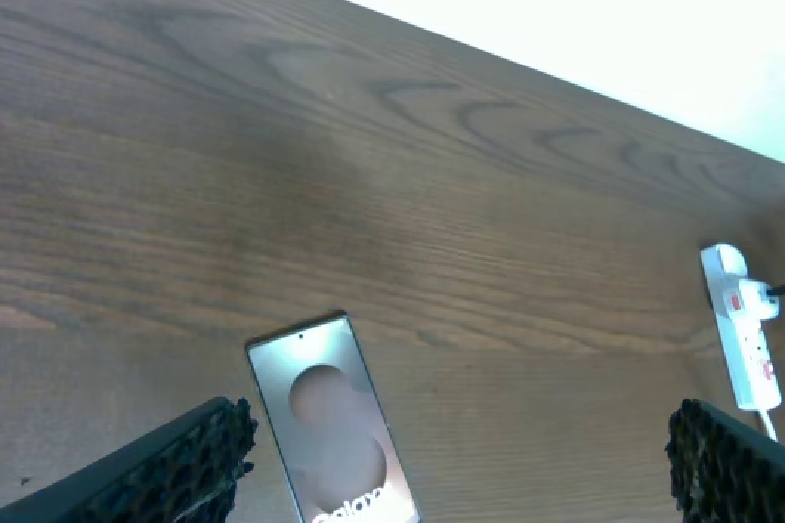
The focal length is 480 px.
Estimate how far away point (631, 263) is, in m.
0.566
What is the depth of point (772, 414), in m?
0.598
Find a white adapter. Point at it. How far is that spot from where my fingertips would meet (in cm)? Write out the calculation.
Where the fingertips would meet: pixel (457, 427), depth ≈ 9.5 cm
White adapter: pixel (742, 302), depth ≈ 56.1 cm
Ahead = object depth - fingertip depth = 56.1 - 9.5 = 46.6 cm
Right of the fingertips ≈ 33.1 cm
Down from the fingertips ≈ 1.8 cm
Straight-line distance = √(ahead² + right² + down²) = √(46.6² + 33.1² + 1.8²) = 57.2 cm
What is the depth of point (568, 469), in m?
0.432
